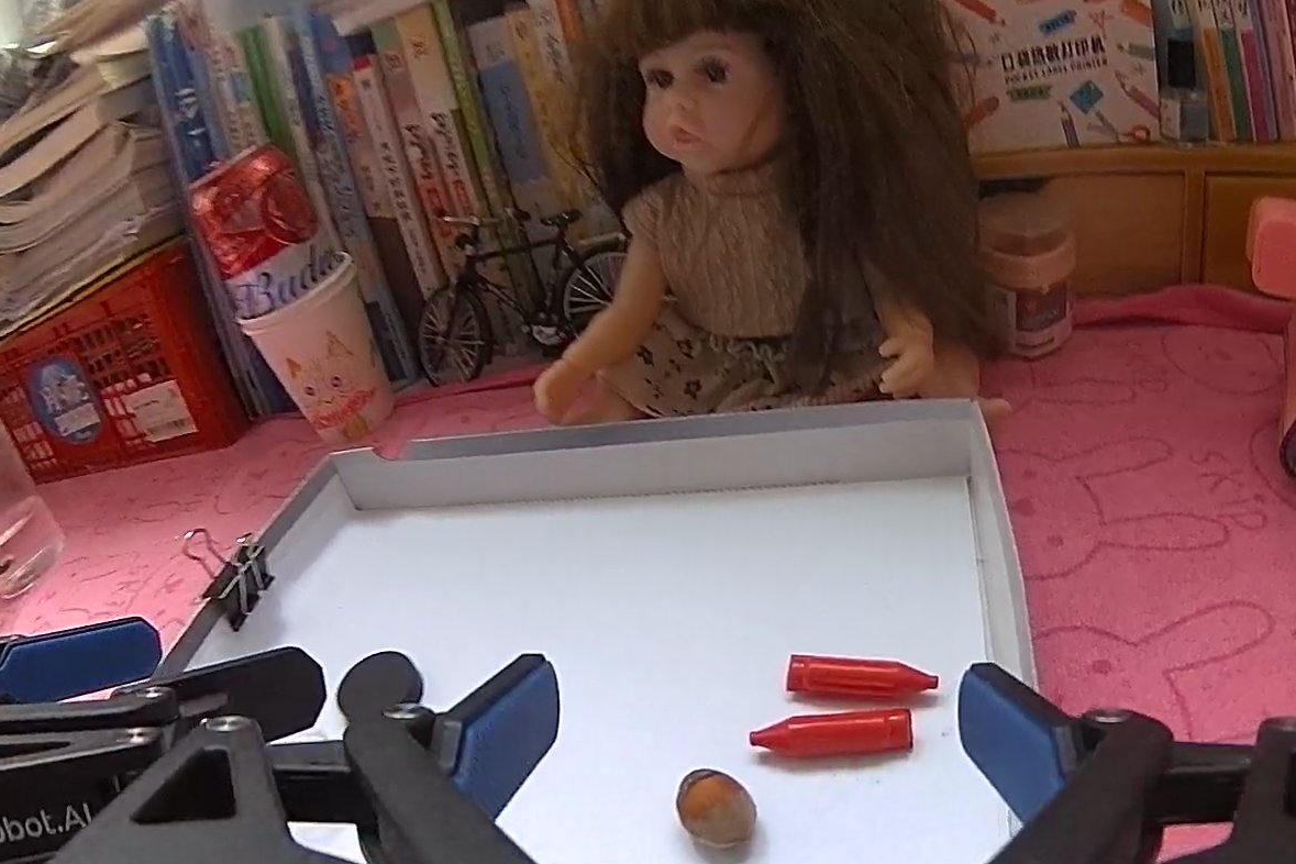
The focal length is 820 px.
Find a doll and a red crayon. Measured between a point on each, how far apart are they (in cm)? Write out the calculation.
Doll: at (773, 136), depth ≈ 32.1 cm
Red crayon: at (852, 732), depth ≈ 22.2 cm
Offset across the image ≈ 21.3 cm
Depth offset = 32.1 - 22.2 = 9.9 cm
Distance = √(offset across the image² + depth offset²) = √(21.3² + 9.9²) = 23.5 cm
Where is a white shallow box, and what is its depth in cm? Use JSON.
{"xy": [663, 558], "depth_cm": 31.1}
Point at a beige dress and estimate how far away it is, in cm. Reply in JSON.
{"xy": [730, 251], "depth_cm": 36.2}
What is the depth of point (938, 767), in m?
0.22
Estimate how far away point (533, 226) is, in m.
0.47
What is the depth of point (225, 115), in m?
0.39
